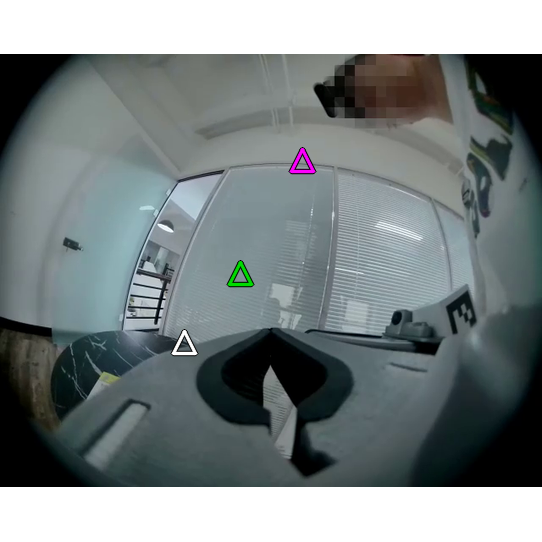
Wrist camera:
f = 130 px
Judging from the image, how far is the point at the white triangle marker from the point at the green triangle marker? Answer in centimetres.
61.5 centimeters
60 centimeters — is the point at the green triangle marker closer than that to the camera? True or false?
False
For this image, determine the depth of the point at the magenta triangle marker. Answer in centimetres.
100.1 centimeters
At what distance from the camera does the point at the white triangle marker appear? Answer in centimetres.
68.4 centimeters
